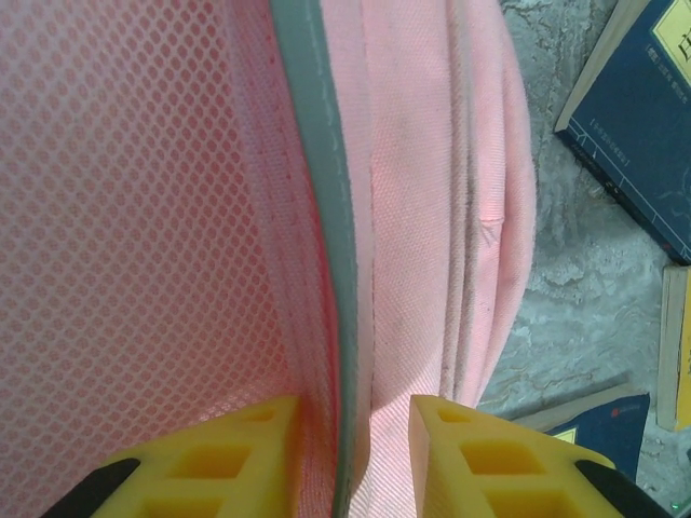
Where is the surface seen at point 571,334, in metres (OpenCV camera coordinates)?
(0.161, 0.054, 0.307)

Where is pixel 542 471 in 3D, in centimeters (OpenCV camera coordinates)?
(2.8, 3.1, 6.2)

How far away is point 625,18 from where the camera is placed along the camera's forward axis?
0.921 feet

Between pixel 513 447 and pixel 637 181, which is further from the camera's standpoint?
pixel 637 181

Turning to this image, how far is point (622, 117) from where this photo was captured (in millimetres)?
283

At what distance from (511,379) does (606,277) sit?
4.40 inches

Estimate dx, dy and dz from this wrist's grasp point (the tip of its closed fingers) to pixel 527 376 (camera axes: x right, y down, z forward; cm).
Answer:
(12.1, 4.6, 20.0)

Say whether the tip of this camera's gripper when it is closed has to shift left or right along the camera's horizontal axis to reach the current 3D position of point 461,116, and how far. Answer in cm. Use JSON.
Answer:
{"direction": "right", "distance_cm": 2.6}

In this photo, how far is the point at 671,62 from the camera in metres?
0.28

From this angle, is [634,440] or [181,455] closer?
[181,455]

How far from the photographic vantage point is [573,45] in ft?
0.91

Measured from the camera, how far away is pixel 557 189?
285 mm

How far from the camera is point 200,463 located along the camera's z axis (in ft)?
0.23

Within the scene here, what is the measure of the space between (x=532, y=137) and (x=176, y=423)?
0.26 meters

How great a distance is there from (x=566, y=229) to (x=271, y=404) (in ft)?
0.89

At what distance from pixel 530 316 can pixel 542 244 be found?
50 mm

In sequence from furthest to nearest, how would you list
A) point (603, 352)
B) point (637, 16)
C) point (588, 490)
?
point (603, 352)
point (637, 16)
point (588, 490)

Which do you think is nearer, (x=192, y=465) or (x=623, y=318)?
(x=192, y=465)

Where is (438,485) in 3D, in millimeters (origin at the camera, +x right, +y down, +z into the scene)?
(14, 35, 65)

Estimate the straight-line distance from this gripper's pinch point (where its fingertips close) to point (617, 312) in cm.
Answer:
31.2

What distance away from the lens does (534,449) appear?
6.7cm

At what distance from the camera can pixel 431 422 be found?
76 mm

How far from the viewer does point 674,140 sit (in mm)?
303

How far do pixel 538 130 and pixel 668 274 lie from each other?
7.30 inches

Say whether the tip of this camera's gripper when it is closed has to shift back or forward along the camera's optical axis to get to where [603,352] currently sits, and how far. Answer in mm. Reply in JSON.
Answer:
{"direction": "forward", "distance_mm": 232}

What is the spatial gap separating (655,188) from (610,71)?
3.87 inches

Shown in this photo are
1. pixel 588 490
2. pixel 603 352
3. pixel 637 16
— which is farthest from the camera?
pixel 603 352
